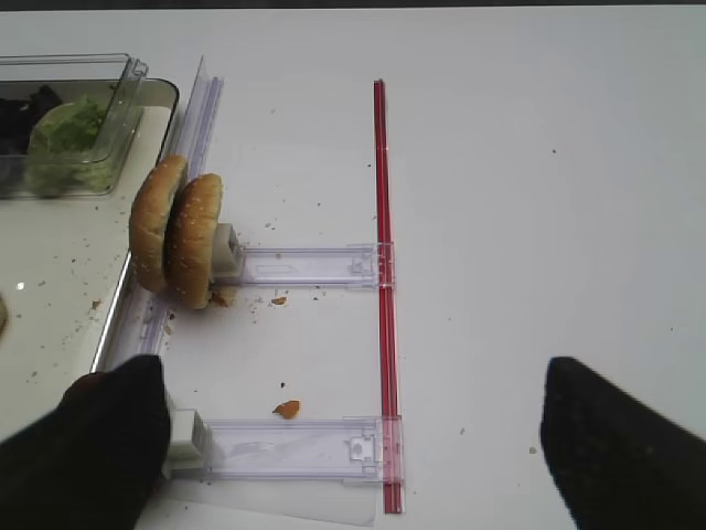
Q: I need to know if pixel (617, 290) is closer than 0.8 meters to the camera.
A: yes
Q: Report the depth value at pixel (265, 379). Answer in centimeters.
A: 35.6 centimeters
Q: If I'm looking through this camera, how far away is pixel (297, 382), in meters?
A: 0.354 meters
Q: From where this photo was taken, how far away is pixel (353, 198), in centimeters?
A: 45.1 centimeters
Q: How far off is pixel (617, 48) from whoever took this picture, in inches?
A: 22.6 inches
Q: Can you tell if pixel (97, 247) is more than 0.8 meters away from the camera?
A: no
